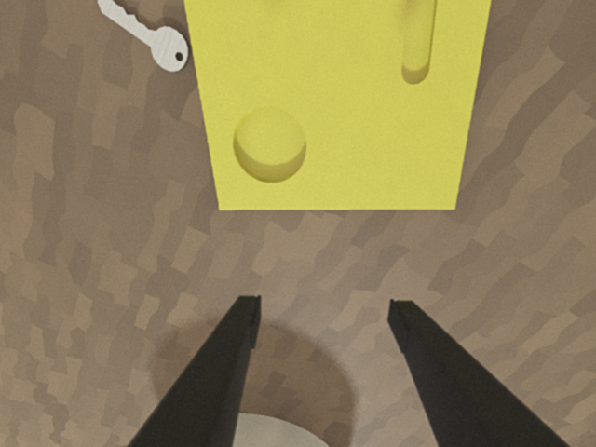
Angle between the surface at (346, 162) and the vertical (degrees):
90
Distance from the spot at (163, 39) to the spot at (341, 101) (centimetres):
8.8
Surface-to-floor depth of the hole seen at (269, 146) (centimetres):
0.6
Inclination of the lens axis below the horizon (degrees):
65
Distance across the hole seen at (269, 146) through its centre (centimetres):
3.8
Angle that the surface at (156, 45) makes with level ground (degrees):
1
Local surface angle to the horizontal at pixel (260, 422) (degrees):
88
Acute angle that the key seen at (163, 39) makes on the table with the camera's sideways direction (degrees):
25
